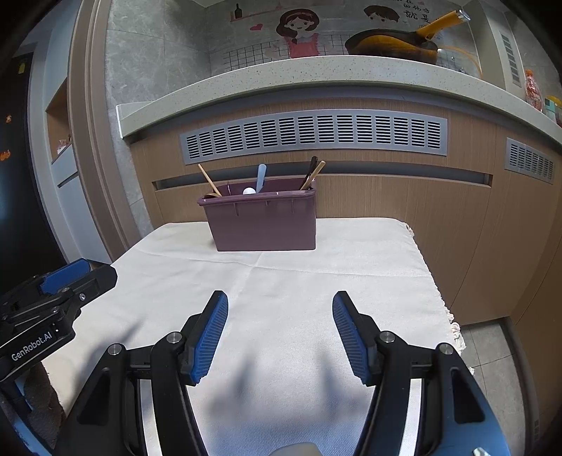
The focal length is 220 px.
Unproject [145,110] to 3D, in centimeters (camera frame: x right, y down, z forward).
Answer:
(-33.3, -31.5, 38.9)

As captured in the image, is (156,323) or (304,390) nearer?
(304,390)

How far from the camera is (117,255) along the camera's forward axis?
0.54 metres

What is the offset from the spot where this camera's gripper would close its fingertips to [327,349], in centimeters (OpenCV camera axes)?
(4.7, 7.6, 6.5)

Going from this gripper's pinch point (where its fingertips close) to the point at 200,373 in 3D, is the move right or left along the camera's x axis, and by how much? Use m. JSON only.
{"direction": "left", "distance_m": 0.032}

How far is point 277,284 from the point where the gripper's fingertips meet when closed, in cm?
16.6

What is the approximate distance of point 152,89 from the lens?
0.50 metres

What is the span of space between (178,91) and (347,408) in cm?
58.8

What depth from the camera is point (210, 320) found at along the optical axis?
9.0 centimetres

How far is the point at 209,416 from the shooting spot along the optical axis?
13.7 cm

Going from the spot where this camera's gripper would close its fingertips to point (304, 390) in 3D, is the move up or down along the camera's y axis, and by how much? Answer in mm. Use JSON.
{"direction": "down", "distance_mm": 101}

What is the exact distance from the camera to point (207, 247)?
15.87 inches

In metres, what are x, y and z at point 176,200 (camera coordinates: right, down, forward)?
(-0.280, -0.101, 0.535)

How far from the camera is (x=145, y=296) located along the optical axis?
0.29m

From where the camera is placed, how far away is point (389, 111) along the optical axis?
0.32 m

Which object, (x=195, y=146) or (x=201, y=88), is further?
(x=195, y=146)

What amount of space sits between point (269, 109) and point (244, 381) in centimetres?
44.0

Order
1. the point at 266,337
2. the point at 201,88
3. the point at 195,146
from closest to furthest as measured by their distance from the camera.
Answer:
the point at 266,337 → the point at 201,88 → the point at 195,146

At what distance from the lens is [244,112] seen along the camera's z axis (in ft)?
1.26

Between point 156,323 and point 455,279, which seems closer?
point 156,323

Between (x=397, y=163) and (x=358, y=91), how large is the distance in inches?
6.44

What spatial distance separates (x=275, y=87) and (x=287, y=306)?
0.37 metres

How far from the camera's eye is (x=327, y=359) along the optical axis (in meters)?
0.18

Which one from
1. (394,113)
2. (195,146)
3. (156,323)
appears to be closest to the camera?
(156,323)

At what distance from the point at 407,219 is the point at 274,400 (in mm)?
429

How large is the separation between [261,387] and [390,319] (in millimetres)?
157

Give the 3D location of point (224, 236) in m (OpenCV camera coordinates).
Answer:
(-0.097, -0.002, 0.369)
